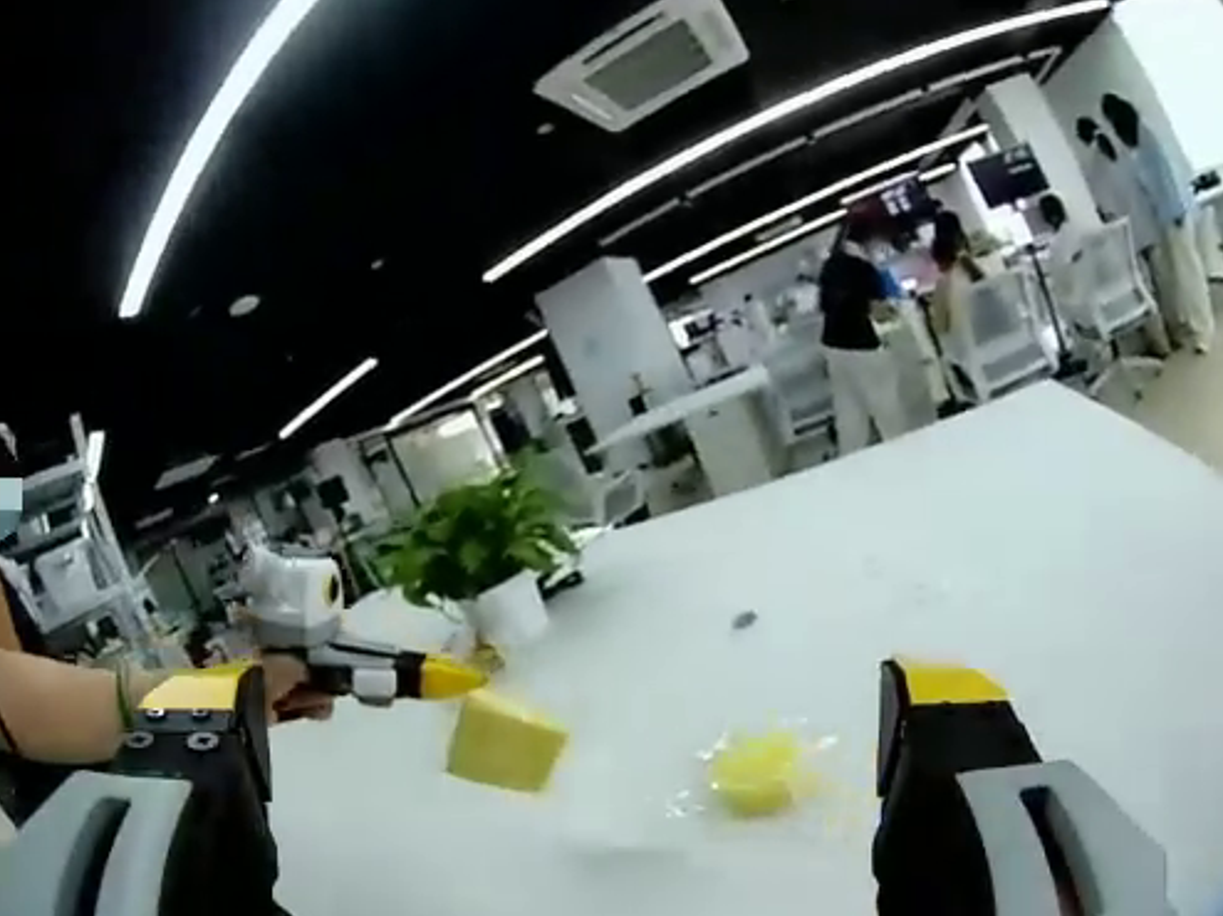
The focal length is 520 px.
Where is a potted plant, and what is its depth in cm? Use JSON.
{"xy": [474, 550], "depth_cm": 83.3}
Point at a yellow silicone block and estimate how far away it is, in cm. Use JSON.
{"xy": [506, 746], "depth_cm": 35.0}
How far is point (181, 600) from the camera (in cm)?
445.3
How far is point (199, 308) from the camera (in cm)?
272.2
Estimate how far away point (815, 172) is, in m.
5.295
